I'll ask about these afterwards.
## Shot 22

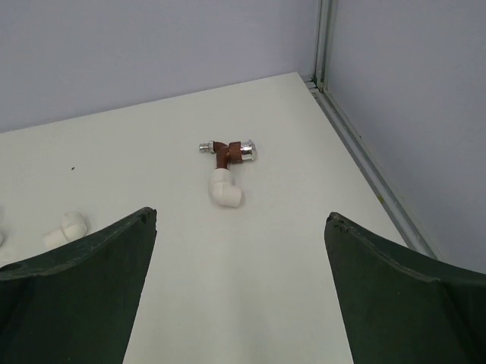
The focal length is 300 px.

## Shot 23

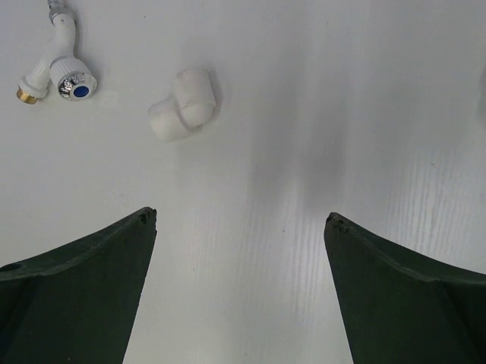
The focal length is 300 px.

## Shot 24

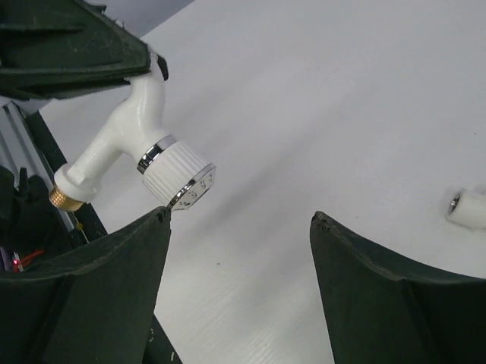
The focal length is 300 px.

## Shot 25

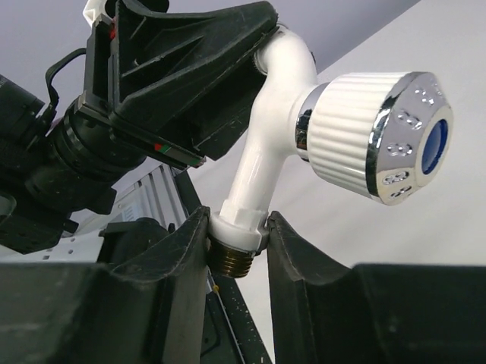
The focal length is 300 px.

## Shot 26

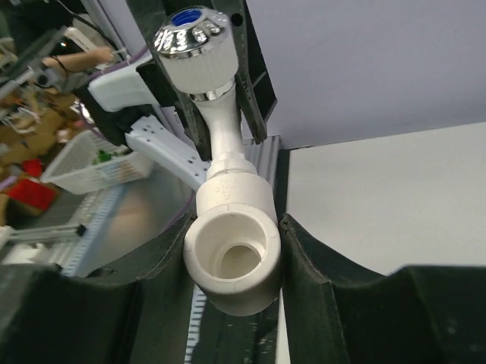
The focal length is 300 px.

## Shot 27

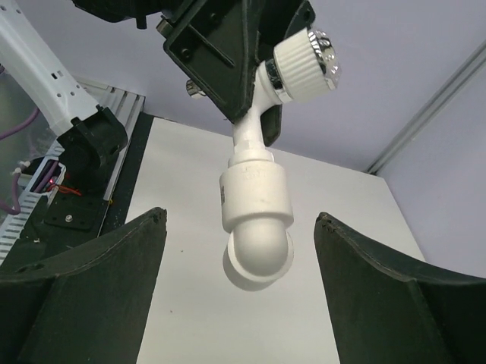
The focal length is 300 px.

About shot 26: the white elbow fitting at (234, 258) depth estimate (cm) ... 12.4
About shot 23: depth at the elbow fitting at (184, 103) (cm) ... 25.2
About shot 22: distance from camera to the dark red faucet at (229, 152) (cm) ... 51.6
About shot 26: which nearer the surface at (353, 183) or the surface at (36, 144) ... surface at (353, 183)
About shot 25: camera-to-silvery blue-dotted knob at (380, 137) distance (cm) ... 7.6
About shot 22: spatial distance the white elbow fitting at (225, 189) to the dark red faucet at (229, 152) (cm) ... 8.7
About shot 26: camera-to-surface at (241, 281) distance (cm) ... 10.3
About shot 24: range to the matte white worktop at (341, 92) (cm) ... 42.8
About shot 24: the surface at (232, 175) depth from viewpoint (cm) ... 40.5
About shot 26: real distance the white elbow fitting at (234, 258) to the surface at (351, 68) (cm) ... 63.6
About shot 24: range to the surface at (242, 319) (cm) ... 32.7
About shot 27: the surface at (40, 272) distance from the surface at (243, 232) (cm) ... 8.4
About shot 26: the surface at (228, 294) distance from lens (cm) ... 10.3
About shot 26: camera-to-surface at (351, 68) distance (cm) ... 64.4
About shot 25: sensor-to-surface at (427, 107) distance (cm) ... 8.0
